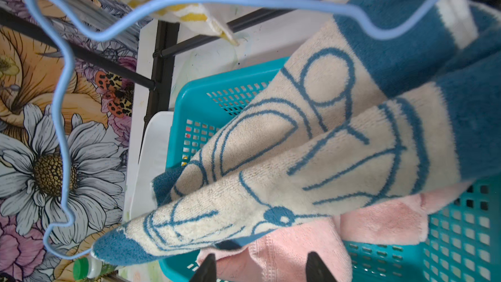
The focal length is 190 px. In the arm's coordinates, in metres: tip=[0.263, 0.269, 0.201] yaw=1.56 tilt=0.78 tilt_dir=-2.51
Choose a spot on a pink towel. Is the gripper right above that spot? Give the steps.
Pink towel: pixel (287, 256)
Spot straight below the gripper: (317, 221)
Offset right in the image: about -0.046 m
Offset up in the image: about -0.050 m
Image right, in the arm's axes = (cos(yaw), sin(yaw)) = (cos(1.56), sin(1.56)) = (0.011, 1.000)
Image up, in the arm's axes = (-sin(yaw), cos(yaw)) = (-1.000, 0.011)
Move = offset right * image right + offset up * image up = -0.046 * (0.011, 1.000) + (-0.050) * (-1.000, 0.011) = (0.049, -0.047) m
Target = tip + move = (0.263, 0.269) + (0.049, -0.047) = (0.312, 0.222) m
Length of the move = sqrt(0.049^2 + (-0.047)^2) = 0.068 m
Lined up (within 0.02 m)? 0.068 >= 0.02, so no
